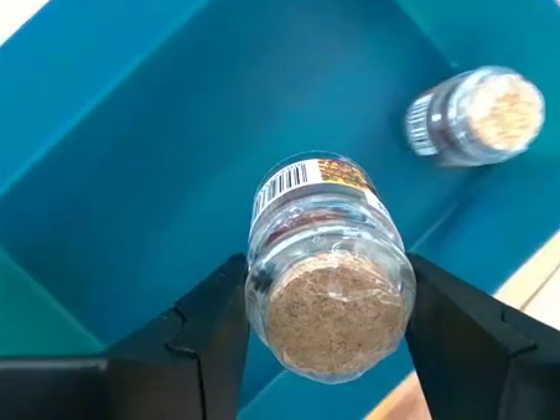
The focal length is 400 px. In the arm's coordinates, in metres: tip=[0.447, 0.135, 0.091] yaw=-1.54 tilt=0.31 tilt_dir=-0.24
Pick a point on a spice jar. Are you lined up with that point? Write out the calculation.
Spice jar: at (330, 281)
Spot straight below the gripper: (328, 271)
Error right in the image ≈ -0.004 m
Error up in the image ≈ 0.004 m
Image right, in the arm's axes = (cos(yaw), sin(yaw)) = (cos(-1.54), sin(-1.54)) = (0.031, -1.000)
Image up, in the arm's axes = (-sin(yaw), cos(yaw)) = (1.000, 0.031)
Move = error right · image right + error up · image up = -0.004 · (0.031, -1.000) + 0.004 · (1.000, 0.031) = (0.004, 0.004) m
Target = tip + move = (0.447, 0.135) + (0.004, 0.004) = (0.451, 0.139) m
Length of the move = √(0.004² + 0.004²) = 0.006 m
Lined up (within 0.02 m)? 0.006 < 0.02, so yes
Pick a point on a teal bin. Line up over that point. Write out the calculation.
Teal bin: at (79, 167)
Spot straight below the gripper: (328, 271)
Error right in the image ≈ -0.108 m
Error up in the image ≈ 0.032 m
Image right, in the arm's axes = (cos(yaw), sin(yaw)) = (cos(-1.54), sin(-1.54)) = (0.031, -1.000)
Image up, in the arm's axes = (-sin(yaw), cos(yaw)) = (1.000, 0.031)
Move = error right · image right + error up · image up = -0.108 · (0.031, -1.000) + 0.032 · (1.000, 0.031) = (0.029, 0.109) m
Target = tip + move = (0.447, 0.135) + (0.029, 0.109) = (0.476, 0.244) m
Length of the move = √(0.029² + 0.109²) = 0.113 m
Lined up already (within 0.02 m)? 0.113 ≥ 0.02, so no
